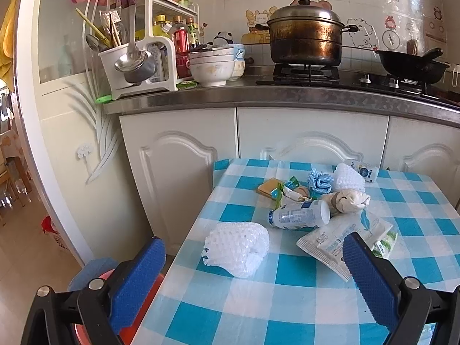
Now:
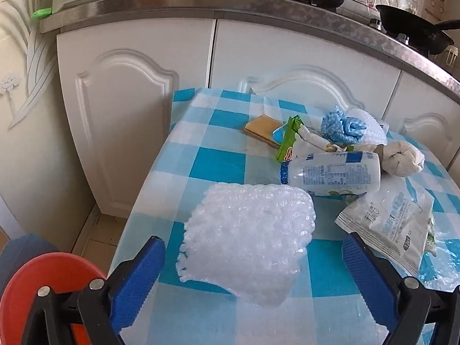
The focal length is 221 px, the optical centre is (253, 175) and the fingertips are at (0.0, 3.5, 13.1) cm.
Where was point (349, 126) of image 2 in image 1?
[320, 182]
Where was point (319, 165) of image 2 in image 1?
[287, 211]
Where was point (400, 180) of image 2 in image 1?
[354, 215]
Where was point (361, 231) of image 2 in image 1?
[311, 249]
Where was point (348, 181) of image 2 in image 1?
[302, 219]
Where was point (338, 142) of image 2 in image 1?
[313, 193]
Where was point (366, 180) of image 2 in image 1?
[312, 218]
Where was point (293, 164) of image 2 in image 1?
[276, 211]
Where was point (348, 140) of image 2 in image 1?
[320, 192]
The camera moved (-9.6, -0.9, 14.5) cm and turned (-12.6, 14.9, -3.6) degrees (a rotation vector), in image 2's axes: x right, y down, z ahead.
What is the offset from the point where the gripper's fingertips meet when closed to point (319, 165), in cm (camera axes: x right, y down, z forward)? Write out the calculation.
Same point in image 1: (287, 211)
Lens distortion: small
Without the rotation = (287, 211) rotated by (12.6, -14.9, 3.6) degrees = (228, 162)
Disparity in x = 228 − 319 = -91 px
Pixels from centre = 228 − 253 = -25 px
Depth = (focal length × move right − pixels from centre × move ahead) ÷ disparity = (221 × (-9.6) − (-25) × 14.5) ÷ (-91) = (-2121.6 − (-362.5)) ÷ (-91) = -1759.1 ÷ (-91) = 19.3 cm
Right of the camera ≈ 6.0 cm
Down from the camera ≈ -0.9 cm
From the fingertips = (right, down, depth) − fingertips = (6.0, -0.9, 19.3) − (0.0, 3.5, 13.1) = (6.0, -4.4, 6.2) cm
Is that point where the fingertips would close? no
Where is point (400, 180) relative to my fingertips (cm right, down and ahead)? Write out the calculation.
Same point in image 1: (354, 215)
Lens distortion: too large to triangulate
Depth by eye ≈ 21.0 cm
Right of the camera ≈ 16.7 cm
Down from the camera ≈ 0.7 cm
From the fingertips = (right, down, depth) − fingertips = (16.7, 0.7, 21.0) − (0.0, 3.5, 13.1) = (16.7, -2.8, 7.9) cm
Is that point where the fingertips would close? no
